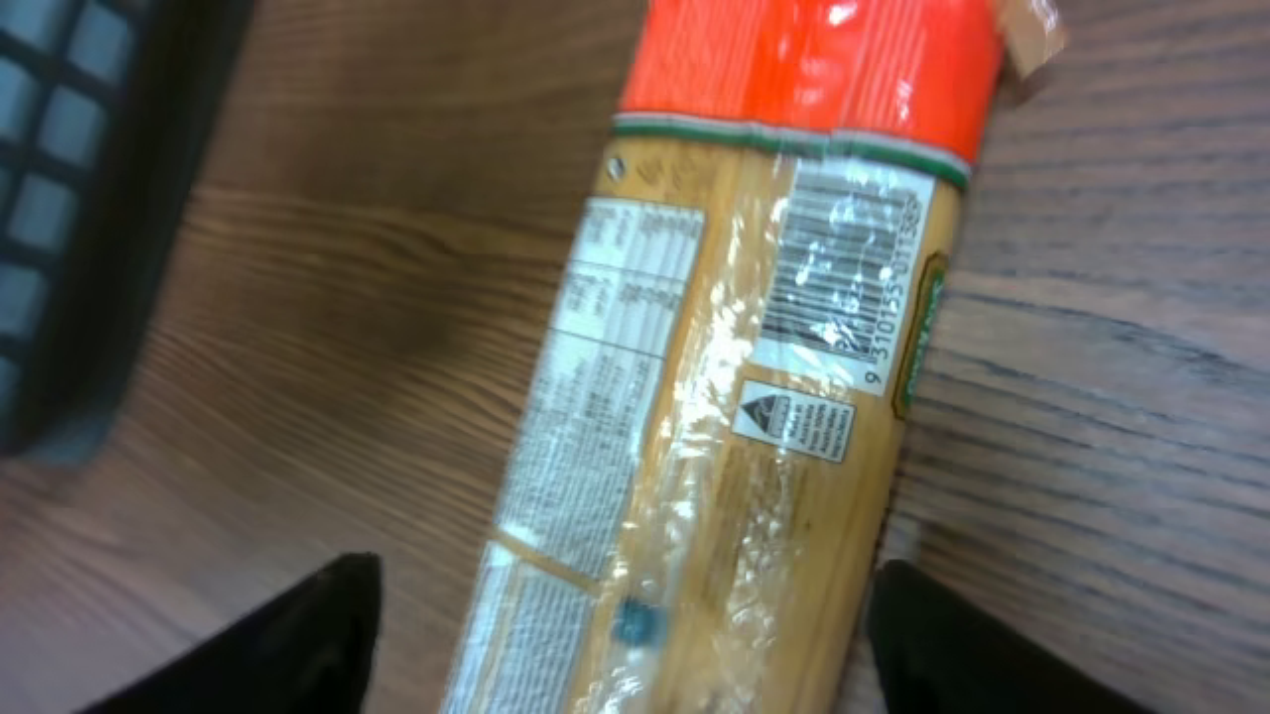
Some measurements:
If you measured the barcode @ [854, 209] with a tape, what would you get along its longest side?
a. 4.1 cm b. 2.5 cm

a

